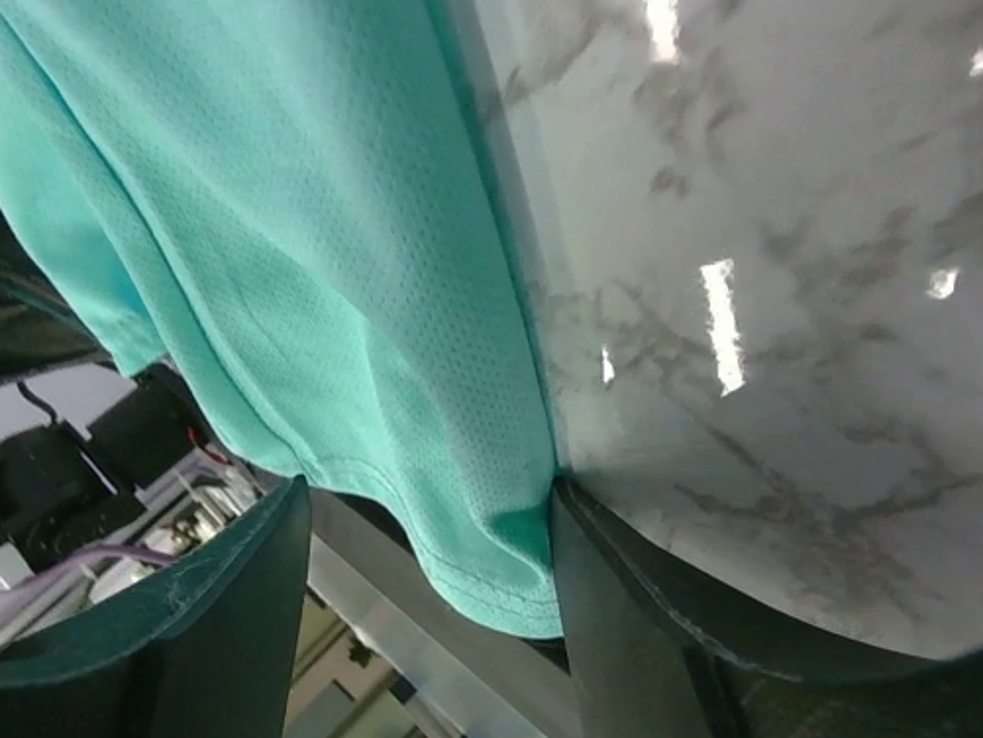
how far ahead of the gripper tips is the teal cloth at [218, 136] along its axis
Give it in mm.
=> 26 millimetres.
